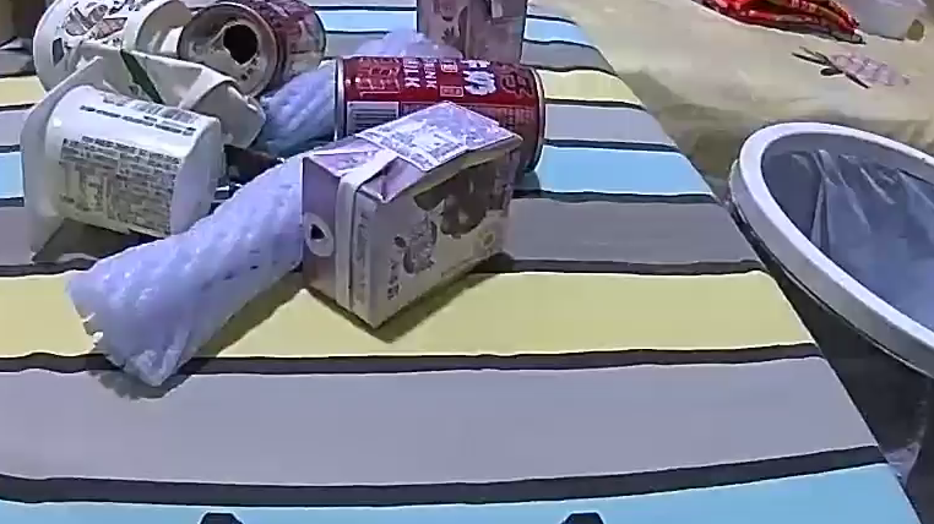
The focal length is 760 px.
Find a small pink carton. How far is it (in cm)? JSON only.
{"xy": [406, 203], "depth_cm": 22.4}
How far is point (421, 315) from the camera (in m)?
0.256
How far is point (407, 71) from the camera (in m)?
0.294
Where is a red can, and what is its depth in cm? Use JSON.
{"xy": [372, 87], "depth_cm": 29.0}
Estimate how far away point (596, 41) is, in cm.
70.6
